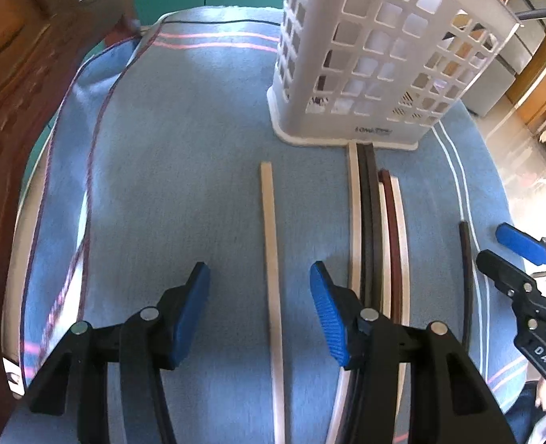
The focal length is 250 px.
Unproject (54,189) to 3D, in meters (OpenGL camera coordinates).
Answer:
(-0.136, 0.018, -0.106)

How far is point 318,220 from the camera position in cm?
14.1

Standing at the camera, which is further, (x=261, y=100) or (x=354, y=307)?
(x=261, y=100)

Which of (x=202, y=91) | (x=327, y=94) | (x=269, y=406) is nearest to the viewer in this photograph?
(x=269, y=406)

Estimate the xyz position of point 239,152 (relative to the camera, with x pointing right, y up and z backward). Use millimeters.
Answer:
(-20, 43, -147)

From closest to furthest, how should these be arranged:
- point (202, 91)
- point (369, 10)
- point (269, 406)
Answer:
point (369, 10)
point (269, 406)
point (202, 91)

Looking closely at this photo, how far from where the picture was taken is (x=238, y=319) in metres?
0.115

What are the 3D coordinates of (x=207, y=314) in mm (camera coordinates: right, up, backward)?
(-32, -46, -113)

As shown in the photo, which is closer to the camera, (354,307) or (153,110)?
(354,307)

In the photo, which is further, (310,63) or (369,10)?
(310,63)

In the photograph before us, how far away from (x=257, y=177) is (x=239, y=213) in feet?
0.086

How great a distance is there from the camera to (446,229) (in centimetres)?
15.0

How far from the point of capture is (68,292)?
86 millimetres

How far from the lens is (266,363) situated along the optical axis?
0.357 feet

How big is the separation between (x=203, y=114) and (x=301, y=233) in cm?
10.0

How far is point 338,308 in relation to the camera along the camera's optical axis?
8.4 cm

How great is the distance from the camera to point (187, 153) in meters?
0.136

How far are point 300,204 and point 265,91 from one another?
9.6cm

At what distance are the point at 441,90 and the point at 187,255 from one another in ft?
0.615

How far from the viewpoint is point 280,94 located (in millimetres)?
146

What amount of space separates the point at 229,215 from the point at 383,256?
9.2cm

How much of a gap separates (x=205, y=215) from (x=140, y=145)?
5.9cm

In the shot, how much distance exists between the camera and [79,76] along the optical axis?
0.123 metres
